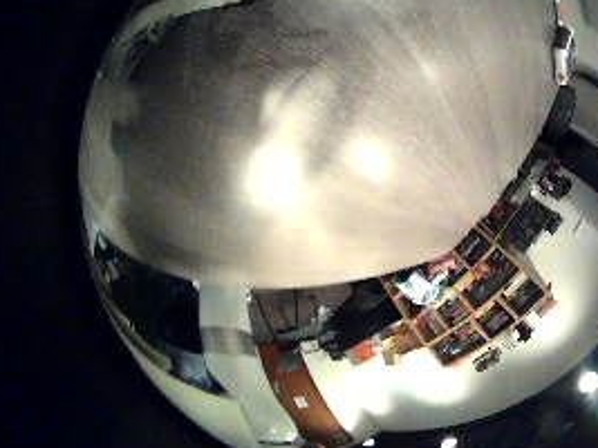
pixel column 323, row 310/pixel column 379, row 287 farther from lens: pixel column 323, row 310
pixel column 283, row 63 vs pixel column 328, row 213 closest: pixel column 283, row 63
lens-to-pixel column 428, row 104 distance: 91 millimetres
viewer distance to pixel column 431, row 276: 1085 millimetres
camera-to-pixel column 433, row 209 distance: 204 millimetres
